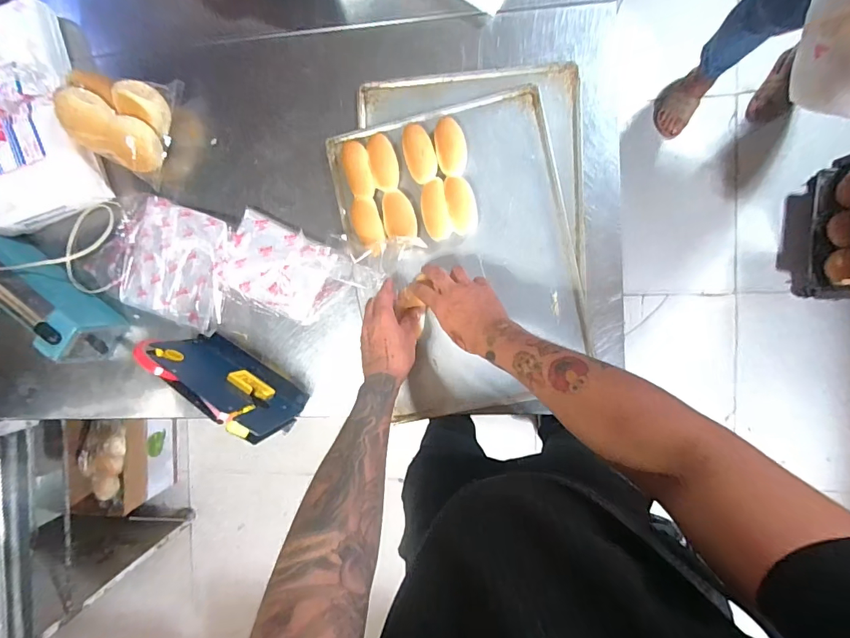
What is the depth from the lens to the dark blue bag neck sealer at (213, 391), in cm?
62.9
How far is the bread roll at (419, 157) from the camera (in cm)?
62.0
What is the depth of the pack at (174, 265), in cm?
67.3
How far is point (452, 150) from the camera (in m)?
0.613
